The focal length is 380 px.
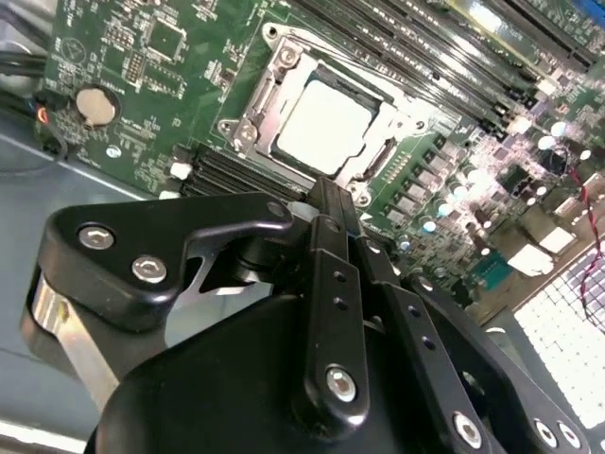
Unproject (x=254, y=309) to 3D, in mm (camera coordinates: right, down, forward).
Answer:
(-10, 18, 80)

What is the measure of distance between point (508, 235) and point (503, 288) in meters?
0.04

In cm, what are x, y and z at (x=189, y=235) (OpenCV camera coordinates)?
(-2.5, 0.2, 8.5)

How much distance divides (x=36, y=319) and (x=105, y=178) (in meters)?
0.17

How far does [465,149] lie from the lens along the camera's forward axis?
0.22m

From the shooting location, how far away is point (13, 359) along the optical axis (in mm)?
126

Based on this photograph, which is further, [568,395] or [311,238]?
[568,395]

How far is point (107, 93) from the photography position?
7.84 inches

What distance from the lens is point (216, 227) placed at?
0.09 metres

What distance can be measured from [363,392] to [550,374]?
195 millimetres

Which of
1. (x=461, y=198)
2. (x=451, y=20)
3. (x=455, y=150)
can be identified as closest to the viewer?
(x=451, y=20)

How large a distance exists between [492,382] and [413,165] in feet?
0.51

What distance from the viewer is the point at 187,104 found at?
205 mm

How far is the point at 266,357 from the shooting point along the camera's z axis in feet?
0.23

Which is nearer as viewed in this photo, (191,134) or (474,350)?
(474,350)

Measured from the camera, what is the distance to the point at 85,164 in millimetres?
224

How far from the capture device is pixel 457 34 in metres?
0.18
